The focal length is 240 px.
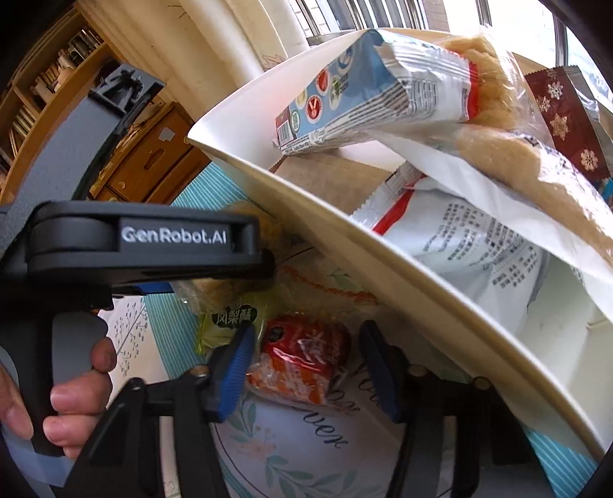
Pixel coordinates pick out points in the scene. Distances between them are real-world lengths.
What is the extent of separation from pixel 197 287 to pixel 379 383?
0.119 metres

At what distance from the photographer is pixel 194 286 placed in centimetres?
14.0

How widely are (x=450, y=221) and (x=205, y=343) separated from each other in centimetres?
17.0

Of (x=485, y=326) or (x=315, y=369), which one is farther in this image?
(x=315, y=369)

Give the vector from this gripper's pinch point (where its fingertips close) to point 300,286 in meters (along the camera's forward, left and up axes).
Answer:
(0.027, 0.006, 0.022)

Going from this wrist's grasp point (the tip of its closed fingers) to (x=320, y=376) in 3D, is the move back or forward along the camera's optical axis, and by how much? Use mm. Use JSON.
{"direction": "back", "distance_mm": 19}

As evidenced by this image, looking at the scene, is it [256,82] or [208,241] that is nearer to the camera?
[208,241]

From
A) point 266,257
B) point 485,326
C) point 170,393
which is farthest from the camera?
point 266,257

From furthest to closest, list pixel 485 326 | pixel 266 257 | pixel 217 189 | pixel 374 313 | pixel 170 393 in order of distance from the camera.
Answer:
pixel 217 189
pixel 266 257
pixel 374 313
pixel 170 393
pixel 485 326

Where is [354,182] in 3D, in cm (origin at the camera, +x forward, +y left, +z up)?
(16.3, -3.5, 6.0)

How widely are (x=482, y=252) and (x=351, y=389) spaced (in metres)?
0.099

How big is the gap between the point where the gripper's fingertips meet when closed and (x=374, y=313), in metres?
0.039

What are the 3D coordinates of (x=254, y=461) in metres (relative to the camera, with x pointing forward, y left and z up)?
(0.114, 0.036, -0.134)

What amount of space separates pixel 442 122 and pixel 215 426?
231 mm

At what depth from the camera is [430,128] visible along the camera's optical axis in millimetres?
83

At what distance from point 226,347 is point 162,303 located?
0.159 metres

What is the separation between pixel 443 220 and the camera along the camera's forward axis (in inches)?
3.37

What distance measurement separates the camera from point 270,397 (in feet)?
0.432

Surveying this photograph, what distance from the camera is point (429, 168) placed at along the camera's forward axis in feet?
0.292

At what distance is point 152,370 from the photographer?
0.178 meters

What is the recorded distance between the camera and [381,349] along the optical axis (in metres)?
0.092

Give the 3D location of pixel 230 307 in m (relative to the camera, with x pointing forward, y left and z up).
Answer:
(0.153, 0.052, -0.030)

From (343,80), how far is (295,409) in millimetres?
179

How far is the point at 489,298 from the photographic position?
0.247 feet

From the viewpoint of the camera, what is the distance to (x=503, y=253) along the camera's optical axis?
0.072 meters

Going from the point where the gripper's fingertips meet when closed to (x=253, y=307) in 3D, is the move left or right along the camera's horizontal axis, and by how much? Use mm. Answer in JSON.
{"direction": "left", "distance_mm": 36}
